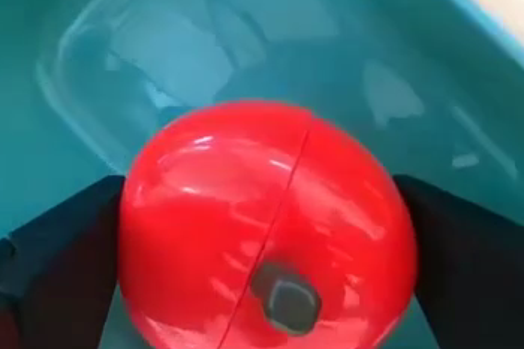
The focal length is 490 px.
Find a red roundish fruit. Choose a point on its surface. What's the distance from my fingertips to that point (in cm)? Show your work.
Where the fingertips would meet: pixel (264, 202), depth ≈ 11.0 cm
Red roundish fruit: pixel (259, 240), depth ≈ 7.8 cm
Forward = object depth - fingertip depth = 7.8 - 11.0 = -3.2 cm
Right of the fingertips ≈ -0.4 cm
Down from the fingertips ≈ 0.1 cm
Total distance = √(forward² + right² + down²) = √((-3.2)² + (-0.4)² + 0.1²) = 3.2 cm
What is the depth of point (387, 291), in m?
0.078
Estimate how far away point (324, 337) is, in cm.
8.0
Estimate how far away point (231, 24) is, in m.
0.130
